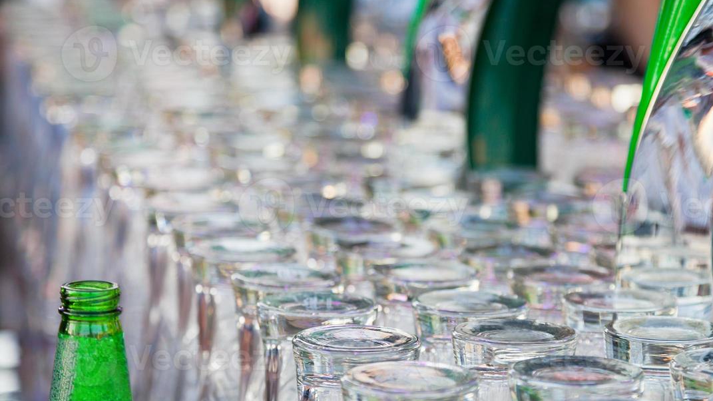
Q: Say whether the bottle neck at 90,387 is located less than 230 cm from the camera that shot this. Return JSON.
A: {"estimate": true}
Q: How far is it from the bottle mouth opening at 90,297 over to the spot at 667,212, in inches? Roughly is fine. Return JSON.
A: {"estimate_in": 12}
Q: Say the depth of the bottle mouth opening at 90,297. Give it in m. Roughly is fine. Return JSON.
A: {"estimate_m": 0.93}
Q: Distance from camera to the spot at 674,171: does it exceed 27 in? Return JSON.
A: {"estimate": true}
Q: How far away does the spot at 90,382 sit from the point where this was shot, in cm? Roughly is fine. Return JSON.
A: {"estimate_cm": 91}
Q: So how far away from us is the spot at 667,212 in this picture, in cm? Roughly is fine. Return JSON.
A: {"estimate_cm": 106}
